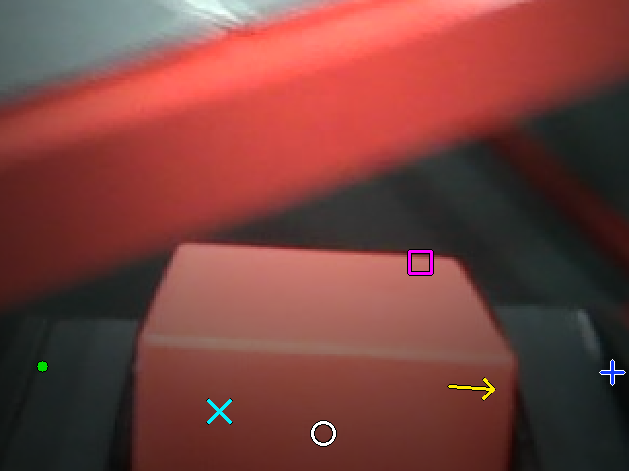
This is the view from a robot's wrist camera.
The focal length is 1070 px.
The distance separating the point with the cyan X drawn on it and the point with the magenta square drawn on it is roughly 1.4 in.
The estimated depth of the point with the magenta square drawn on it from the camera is 4.7 in.
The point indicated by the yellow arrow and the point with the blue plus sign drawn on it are 0.5 in apart.
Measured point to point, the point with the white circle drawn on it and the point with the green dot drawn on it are 1.0 in apart.
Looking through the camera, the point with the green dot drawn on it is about 3.9 in away.
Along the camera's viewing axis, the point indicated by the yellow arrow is 3.8 in out.
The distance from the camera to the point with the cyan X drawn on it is 3.7 in.
